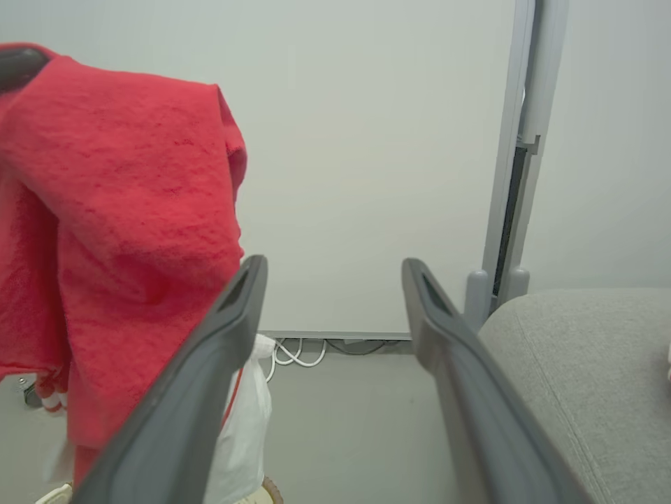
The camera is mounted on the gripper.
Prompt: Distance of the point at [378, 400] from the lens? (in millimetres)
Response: 706 mm

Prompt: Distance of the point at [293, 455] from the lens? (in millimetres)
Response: 606 mm

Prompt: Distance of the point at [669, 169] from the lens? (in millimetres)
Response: 575 mm

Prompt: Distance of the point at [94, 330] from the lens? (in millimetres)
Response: 132 mm

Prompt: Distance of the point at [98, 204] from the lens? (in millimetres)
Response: 116 mm

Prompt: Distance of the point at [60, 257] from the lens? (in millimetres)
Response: 130 mm

